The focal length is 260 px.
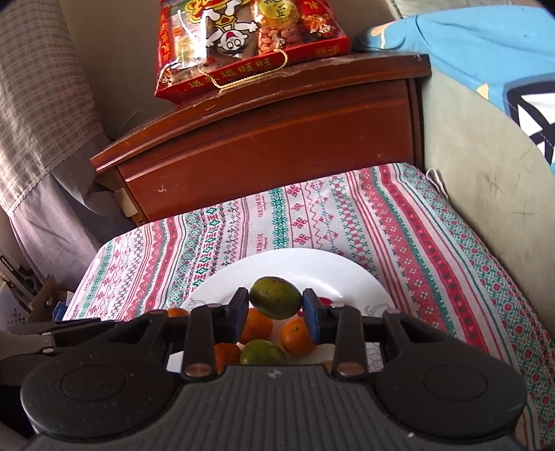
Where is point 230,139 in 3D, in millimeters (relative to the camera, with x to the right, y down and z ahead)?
(-56, -121, 313)

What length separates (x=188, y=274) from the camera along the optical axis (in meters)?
0.297

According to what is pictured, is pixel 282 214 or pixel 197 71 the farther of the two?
pixel 197 71

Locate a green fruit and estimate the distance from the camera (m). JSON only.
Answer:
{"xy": [275, 296], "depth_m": 0.134}

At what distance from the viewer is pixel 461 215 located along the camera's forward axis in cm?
25.3

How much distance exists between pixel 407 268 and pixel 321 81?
0.715 ft

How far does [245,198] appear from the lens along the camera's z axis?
35.6cm

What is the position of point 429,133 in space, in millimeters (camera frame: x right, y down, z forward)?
(211, -135, 284)

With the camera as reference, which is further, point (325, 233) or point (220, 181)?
point (220, 181)

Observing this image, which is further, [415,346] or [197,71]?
[197,71]

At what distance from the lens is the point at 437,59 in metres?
0.195

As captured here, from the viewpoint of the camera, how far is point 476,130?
17.9 centimetres

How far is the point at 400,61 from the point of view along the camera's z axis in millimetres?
227

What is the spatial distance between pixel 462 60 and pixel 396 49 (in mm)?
172

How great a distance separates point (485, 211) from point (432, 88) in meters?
0.162

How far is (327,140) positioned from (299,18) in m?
0.267

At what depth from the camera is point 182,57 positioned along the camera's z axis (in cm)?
40.5

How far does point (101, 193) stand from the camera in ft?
1.669
